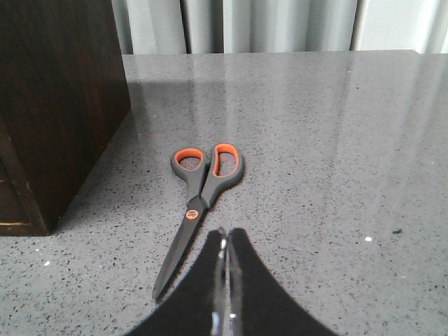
- Is the scissors @ column 199, row 203 within 50 millimetres of the gripper's line of approach? Return a boolean.
- False
- Still short of the scissors @ column 199, row 203 after the jaws advance 300 millimetres straight ahead? Return a boolean.
- False
